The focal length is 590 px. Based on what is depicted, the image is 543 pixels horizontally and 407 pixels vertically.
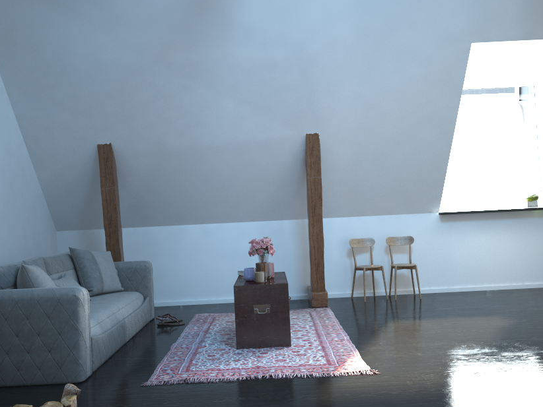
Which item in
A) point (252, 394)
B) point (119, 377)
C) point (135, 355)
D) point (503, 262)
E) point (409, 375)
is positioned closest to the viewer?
point (252, 394)

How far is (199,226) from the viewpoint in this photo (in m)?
6.99

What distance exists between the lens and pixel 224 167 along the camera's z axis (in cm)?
647

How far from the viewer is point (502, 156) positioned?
22662 millimetres

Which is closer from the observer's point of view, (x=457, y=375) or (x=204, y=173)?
(x=457, y=375)

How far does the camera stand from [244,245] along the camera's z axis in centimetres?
699

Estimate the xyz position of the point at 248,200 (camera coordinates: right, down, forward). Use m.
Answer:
(-0.27, -0.03, 6.79)

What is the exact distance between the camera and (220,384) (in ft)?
11.8

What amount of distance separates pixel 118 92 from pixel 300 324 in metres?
2.89

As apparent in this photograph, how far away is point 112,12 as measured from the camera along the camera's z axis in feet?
17.4

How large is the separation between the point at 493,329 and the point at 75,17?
4559 mm

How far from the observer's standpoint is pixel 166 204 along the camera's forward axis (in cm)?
678

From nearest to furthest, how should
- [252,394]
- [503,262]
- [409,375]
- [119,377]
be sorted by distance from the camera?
1. [252,394]
2. [409,375]
3. [119,377]
4. [503,262]

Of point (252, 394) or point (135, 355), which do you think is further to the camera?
point (135, 355)

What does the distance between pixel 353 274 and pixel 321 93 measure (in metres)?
2.19

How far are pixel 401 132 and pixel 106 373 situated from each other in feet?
12.7

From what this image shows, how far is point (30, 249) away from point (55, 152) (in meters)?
1.07

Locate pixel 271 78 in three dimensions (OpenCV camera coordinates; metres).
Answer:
(0.00, -1.24, 5.79)

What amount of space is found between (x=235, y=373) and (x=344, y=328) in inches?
60.9

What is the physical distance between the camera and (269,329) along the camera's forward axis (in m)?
4.54

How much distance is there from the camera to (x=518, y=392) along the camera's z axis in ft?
10.5

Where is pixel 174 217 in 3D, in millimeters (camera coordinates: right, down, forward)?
(-1150, 163, 6907)
